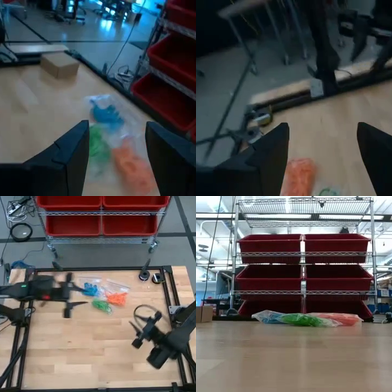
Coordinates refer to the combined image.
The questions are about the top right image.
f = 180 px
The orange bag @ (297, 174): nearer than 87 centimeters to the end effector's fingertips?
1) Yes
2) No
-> 1) Yes
